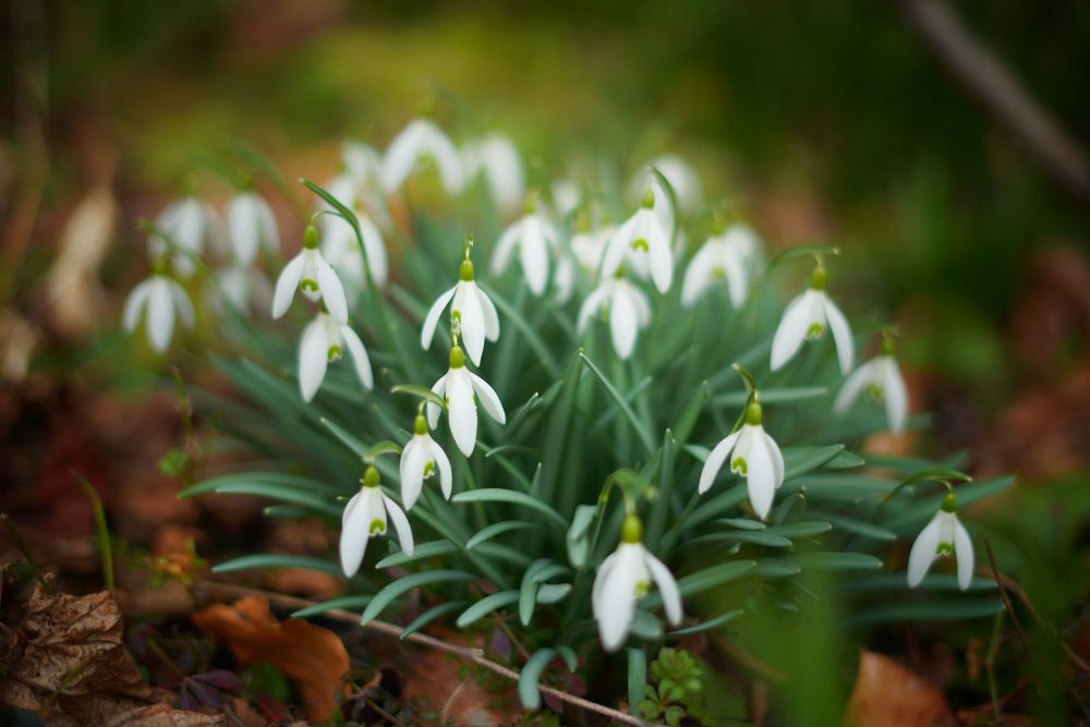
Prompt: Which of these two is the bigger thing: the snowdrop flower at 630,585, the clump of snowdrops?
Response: It's the clump of snowdrops.

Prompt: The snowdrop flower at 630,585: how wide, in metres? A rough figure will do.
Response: About 0.02 metres, judging by the image.

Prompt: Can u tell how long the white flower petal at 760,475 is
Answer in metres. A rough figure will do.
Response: My estimate is 0.02 metres.

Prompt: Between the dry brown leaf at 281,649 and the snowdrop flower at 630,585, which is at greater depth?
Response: The dry brown leaf is farther.

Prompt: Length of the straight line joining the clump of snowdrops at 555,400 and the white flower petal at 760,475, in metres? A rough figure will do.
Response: About 0.06 metres.

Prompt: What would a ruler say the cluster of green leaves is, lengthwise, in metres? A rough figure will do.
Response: Maybe 0.21 metres.

